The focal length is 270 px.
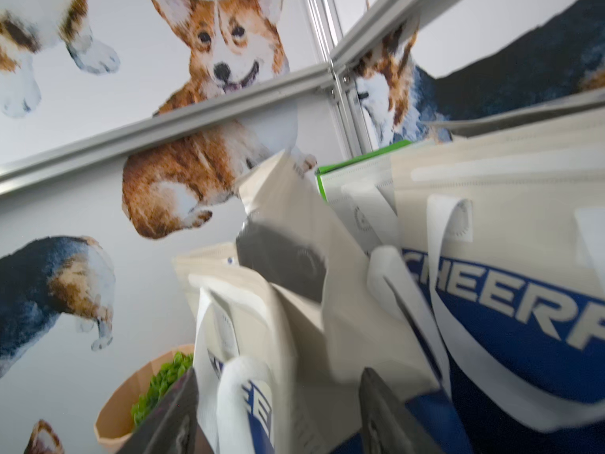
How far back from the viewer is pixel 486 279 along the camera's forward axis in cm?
19.3

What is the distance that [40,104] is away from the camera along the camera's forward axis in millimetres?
322

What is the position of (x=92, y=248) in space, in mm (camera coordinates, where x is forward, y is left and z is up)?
(352, 300, -29)

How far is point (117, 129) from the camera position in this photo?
1.098ft

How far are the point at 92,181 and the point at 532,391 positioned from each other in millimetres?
491

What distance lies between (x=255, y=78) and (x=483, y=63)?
295 mm

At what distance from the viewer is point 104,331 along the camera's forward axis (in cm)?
36.7

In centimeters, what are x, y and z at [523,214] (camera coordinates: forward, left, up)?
(16.1, -12.4, 0.6)

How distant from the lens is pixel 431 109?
358 millimetres

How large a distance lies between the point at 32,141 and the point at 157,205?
169mm

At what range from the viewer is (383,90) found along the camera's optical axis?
0.415 metres

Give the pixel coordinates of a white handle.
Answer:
(239, 384)

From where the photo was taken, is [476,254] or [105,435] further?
[105,435]

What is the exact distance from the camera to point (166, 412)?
6.4 cm

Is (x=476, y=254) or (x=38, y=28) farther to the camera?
(x=38, y=28)

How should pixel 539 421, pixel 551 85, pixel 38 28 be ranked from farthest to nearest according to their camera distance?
pixel 38 28 > pixel 551 85 > pixel 539 421

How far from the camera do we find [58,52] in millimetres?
324

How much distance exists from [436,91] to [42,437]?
70.8 cm
